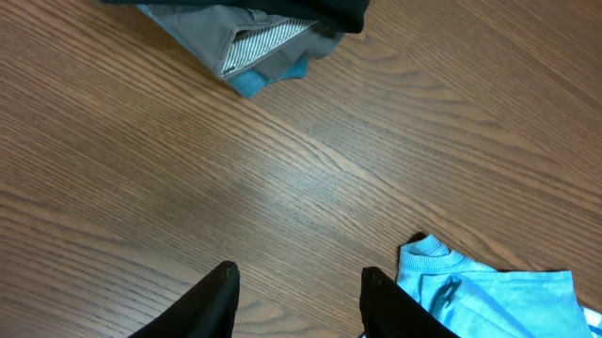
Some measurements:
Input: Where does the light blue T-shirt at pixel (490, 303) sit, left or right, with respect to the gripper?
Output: Right.
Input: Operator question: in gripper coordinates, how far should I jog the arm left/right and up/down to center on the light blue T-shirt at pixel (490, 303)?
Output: Right by 8.0 in / down by 7.9 in.
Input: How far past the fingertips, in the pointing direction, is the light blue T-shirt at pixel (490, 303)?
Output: 6.2 in.
